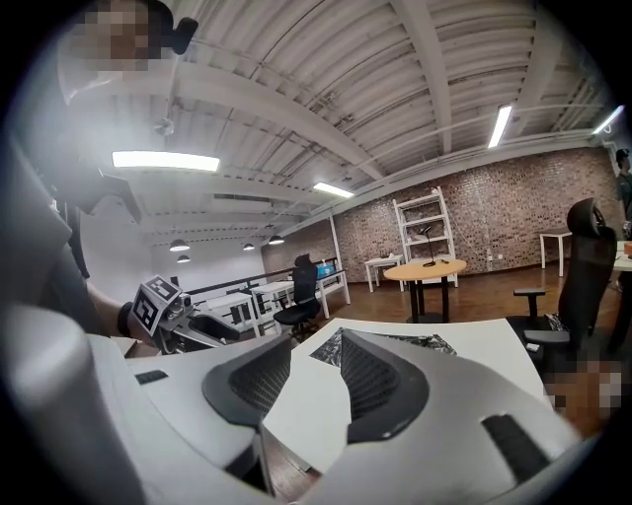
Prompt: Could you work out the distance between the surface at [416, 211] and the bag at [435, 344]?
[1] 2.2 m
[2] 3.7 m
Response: [2]

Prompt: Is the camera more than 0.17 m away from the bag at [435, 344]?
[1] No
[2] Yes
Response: [2]

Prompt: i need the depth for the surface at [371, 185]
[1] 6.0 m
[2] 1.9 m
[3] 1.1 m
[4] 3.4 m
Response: [4]

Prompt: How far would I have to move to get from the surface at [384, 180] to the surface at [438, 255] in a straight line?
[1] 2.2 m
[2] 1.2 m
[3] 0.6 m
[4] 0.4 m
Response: [1]

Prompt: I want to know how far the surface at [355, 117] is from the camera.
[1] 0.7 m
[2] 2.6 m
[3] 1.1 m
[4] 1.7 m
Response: [4]

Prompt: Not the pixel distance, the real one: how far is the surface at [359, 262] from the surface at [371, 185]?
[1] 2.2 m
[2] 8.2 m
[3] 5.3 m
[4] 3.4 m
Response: [1]

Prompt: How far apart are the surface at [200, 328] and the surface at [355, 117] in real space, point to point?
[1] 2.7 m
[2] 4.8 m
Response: [1]

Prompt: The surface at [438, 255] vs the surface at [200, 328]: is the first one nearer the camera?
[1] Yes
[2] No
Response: [2]

